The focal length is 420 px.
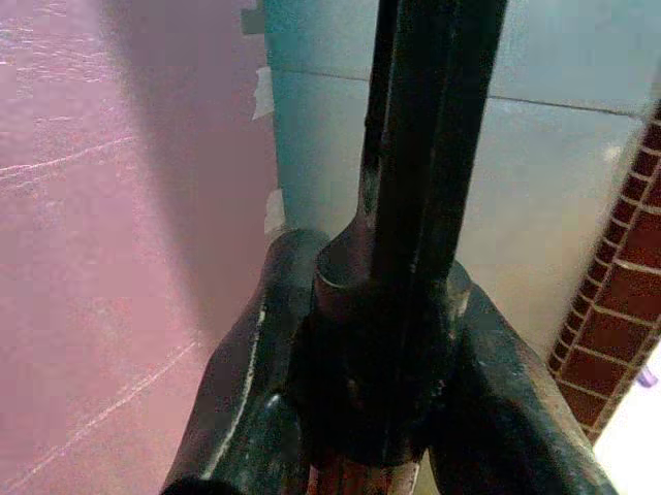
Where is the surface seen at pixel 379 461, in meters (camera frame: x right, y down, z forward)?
(0.008, 0.035, 0.068)

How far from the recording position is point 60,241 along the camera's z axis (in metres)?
0.222

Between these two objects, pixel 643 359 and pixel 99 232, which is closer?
pixel 99 232

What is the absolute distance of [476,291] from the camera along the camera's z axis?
0.069 m

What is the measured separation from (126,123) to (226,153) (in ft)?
0.277

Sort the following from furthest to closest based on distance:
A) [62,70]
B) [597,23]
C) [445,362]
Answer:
1. [597,23]
2. [62,70]
3. [445,362]

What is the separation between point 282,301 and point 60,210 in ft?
0.669

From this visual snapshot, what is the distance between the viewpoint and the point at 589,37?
0.270 metres

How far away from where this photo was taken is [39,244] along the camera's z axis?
0.214 meters

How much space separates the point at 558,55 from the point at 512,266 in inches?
6.88

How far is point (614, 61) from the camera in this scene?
269 mm

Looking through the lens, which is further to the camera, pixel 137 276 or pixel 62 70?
pixel 137 276

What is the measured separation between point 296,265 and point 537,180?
0.310m

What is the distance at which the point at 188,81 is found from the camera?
0.268 m

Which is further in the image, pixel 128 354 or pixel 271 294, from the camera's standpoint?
pixel 128 354

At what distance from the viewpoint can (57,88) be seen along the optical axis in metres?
0.203

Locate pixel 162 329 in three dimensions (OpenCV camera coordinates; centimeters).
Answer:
(-12.2, 6.0, 30.1)

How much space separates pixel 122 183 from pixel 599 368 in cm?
40.1

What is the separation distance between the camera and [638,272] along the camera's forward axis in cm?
31.2

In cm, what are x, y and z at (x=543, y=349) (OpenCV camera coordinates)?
(19.9, 9.8, 39.7)

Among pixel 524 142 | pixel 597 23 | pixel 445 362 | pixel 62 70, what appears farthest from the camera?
pixel 524 142

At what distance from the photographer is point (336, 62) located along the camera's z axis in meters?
0.373
